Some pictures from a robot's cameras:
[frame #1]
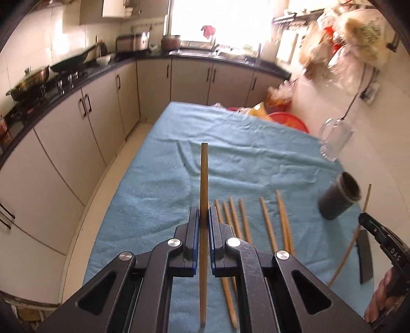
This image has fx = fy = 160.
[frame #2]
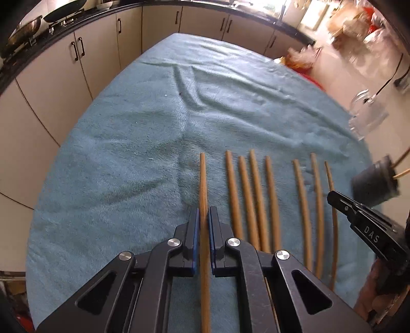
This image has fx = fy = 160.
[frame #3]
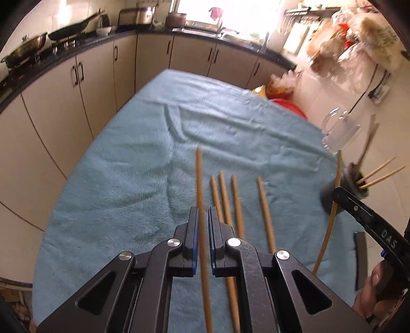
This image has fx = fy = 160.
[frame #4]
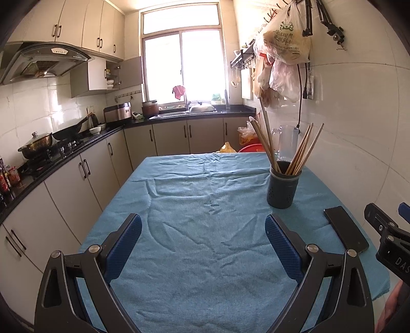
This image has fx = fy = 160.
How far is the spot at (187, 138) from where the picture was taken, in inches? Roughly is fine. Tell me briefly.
Looks like 64 inches.
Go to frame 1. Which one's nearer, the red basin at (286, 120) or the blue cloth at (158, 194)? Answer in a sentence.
The blue cloth is nearer the lens.
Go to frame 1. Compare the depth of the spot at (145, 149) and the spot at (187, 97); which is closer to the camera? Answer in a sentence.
I'd say the spot at (145, 149).
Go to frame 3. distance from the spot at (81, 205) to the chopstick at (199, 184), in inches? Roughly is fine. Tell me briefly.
7 inches
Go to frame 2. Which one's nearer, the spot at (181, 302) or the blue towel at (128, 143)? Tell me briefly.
Should be the spot at (181, 302).
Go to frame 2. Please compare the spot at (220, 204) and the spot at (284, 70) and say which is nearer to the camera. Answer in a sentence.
The spot at (220, 204) is closest.
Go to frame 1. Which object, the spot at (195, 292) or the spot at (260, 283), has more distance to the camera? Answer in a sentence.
My answer is the spot at (195, 292).
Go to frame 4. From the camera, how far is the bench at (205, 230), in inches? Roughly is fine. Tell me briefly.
Maybe 13 inches.
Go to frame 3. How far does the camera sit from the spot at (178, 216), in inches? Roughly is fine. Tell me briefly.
Around 7 inches.
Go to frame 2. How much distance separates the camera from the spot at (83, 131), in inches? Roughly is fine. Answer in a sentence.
The camera is 6 inches from the spot at (83, 131).
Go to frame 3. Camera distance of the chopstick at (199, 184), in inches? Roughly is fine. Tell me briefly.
Roughly 9 inches.
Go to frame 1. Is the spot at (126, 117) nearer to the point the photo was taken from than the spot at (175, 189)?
No
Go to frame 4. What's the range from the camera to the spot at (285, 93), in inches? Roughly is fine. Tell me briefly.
About 27 inches from the camera.
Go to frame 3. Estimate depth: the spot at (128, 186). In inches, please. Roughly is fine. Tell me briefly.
Roughly 8 inches.
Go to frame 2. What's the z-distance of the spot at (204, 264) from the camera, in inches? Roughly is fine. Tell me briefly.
Around 4 inches.
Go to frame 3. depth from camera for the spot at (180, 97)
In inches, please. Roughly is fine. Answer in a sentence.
The spot at (180, 97) sits about 14 inches away.
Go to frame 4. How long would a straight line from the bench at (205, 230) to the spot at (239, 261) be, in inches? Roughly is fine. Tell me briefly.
4 inches or so.
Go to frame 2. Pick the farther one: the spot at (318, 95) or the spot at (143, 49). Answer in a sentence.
The spot at (143, 49) is the farther one.
